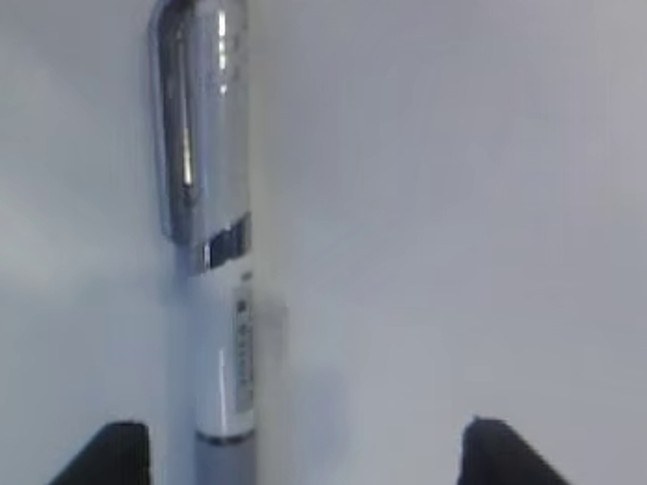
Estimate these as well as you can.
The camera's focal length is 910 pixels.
the depth at the spot at (582, 463) (centimeters)? Reply in plain English.
The camera is separated from the spot at (582, 463) by 18.7cm.

If you stretched a string from the spot at (506, 307) straight to the spot at (582, 463), how long would it be (centimeters)? Reply in plain English.
The estimated distance from the spot at (582, 463) to the spot at (506, 307) is 3.7cm.

depth from camera for the spot at (175, 365)
(Unit: centimeters) Reply in plain English.
The z-distance from the camera to the spot at (175, 365) is 17.6cm.

I'd like to know the distance between the spot at (32, 441) and the spot at (491, 10). (Unit: centimeters) Reply in plain English.
The 3D distance between the spot at (32, 441) and the spot at (491, 10) comes to 11.9cm.

Range to the spot at (491, 10) (centimeters)? Reply in plain English.
The depth at the spot at (491, 10) is 16.6cm.

What's the z-distance of the spot at (363, 43) from the camera (centimeters)? Reply in plain English.
The depth at the spot at (363, 43) is 16.5cm.

